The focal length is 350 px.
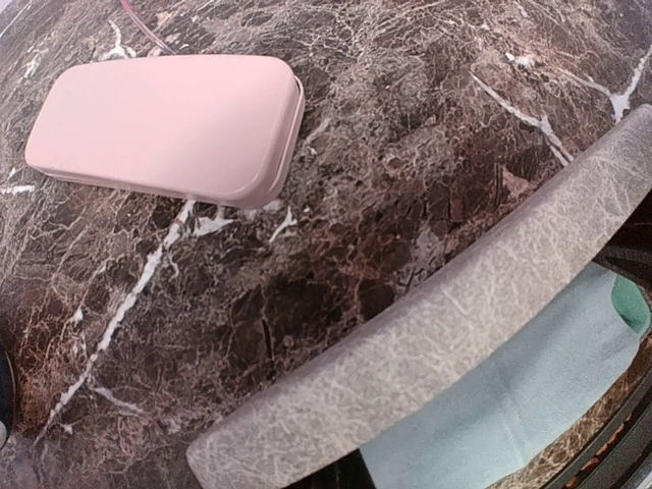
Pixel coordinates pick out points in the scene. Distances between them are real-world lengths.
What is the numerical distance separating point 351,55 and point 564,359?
0.572 ft

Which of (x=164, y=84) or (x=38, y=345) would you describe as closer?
(x=164, y=84)

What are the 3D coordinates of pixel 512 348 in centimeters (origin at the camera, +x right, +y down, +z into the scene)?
(7.2, 3.8, 11.2)

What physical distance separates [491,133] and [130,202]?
0.616ft

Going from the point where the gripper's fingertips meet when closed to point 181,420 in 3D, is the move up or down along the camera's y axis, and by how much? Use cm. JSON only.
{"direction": "down", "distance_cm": 2.9}

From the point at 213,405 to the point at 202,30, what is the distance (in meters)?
0.215

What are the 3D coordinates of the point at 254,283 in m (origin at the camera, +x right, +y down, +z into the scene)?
(-0.028, 0.017, 0.152)

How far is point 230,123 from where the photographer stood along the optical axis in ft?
0.440

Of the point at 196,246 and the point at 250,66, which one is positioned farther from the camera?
the point at 196,246

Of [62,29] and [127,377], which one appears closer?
[127,377]

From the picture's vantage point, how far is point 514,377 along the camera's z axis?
10.8 centimetres

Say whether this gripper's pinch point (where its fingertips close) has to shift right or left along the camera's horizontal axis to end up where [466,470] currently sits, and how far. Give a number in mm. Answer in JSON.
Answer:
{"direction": "right", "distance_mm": 54}

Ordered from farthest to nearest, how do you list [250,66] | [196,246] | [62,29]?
[62,29], [196,246], [250,66]

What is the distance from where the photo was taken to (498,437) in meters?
0.106

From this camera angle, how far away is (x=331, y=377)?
0.061 meters

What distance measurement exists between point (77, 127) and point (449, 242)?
19.3cm

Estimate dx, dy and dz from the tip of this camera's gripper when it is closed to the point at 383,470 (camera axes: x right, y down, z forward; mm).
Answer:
(22, 29, 17)

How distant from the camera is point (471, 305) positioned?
60mm

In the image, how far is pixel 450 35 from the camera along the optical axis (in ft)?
0.531

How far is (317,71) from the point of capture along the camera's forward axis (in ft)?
0.548

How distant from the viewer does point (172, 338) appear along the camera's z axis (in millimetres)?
152

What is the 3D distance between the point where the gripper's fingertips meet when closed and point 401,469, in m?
0.044

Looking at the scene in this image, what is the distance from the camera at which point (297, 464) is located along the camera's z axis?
0.205 ft

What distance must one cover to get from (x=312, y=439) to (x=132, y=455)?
14.6cm

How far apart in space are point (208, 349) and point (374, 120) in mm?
132

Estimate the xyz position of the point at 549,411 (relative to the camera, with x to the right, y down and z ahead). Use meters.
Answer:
(0.091, 0.065, 0.106)

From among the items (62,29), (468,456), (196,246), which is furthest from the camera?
(62,29)
